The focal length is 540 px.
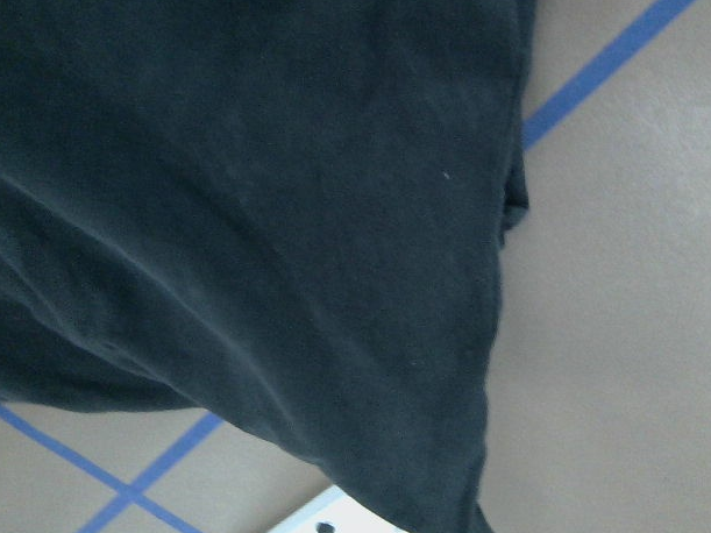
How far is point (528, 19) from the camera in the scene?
0.662 ft

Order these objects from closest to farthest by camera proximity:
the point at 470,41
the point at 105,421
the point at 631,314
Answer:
1. the point at 470,41
2. the point at 631,314
3. the point at 105,421

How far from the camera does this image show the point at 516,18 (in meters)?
0.200

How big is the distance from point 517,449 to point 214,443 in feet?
0.581

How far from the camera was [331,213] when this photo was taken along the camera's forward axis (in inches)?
8.79

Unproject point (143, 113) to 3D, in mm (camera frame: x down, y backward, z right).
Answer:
(-63, -223, -88)

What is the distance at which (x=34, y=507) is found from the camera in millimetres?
361

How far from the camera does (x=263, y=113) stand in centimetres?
21.7

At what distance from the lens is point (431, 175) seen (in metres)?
0.221

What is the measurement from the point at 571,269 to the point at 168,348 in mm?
202

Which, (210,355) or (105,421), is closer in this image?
(210,355)

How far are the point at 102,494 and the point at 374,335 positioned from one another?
0.234 metres

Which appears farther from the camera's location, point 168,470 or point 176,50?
point 168,470

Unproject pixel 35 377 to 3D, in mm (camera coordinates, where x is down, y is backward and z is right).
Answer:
(61, -297, -176)

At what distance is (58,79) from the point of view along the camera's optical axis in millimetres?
221

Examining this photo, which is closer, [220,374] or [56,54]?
[56,54]

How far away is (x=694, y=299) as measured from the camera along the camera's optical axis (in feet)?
0.837

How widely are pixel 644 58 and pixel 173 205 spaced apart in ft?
0.647

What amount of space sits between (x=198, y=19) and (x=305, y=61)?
0.144 ft

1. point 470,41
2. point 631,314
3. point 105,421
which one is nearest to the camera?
point 470,41

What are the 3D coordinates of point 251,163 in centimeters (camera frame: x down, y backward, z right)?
(-4.3, -22.2, -4.3)

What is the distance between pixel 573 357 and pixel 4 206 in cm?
28.3

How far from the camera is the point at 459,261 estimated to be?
0.237 meters
